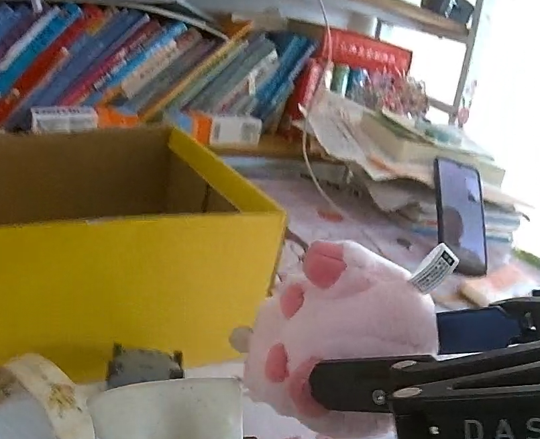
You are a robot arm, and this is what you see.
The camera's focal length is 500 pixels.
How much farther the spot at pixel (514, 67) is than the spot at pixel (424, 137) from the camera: 601 mm.
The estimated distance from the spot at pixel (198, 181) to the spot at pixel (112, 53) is 364 mm.
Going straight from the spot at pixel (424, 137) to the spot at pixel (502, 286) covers 235 mm.
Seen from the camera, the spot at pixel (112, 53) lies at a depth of 678 mm.
